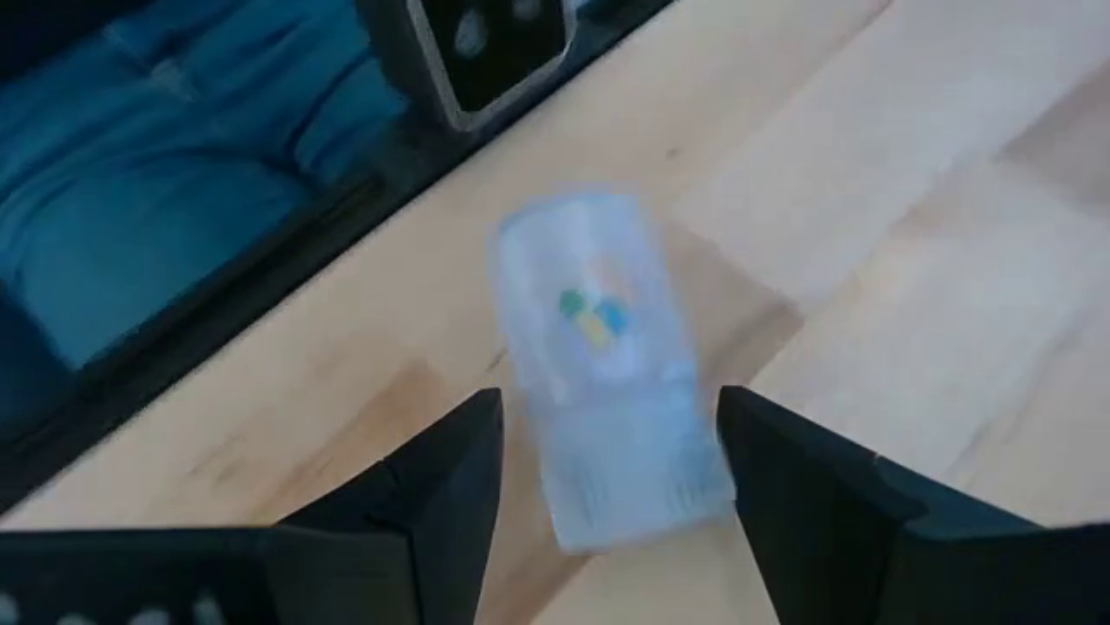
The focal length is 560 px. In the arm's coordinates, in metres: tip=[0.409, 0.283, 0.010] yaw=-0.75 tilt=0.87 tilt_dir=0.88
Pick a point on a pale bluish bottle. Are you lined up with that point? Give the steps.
Pale bluish bottle: at (597, 374)
Going straight down, the gripper lands at: (620, 408)
Error right in the picture ~ -0.004 m
Error up in the picture ~ 0.003 m
Picture right, in the arm's axes = (cos(yaw), sin(yaw)) = (cos(-0.75), sin(-0.75)) = (0.732, -0.682)
Picture up, in the arm's axes = (-sin(yaw), cos(yaw)) = (0.682, 0.732)
Move = error right * picture right + error up * picture up = -0.004 * (0.732, -0.682) + 0.003 * (0.682, 0.732) = (-0.001, 0.005) m
Goal = tip + move = (0.409, 0.283) + (-0.001, 0.005) = (0.408, 0.288) m
Length of the move = sqrt((-0.001)**2 + 0.005**2) = 0.005 m
Lined up (within 0.02 m)? 0.005 < 0.02, so yes
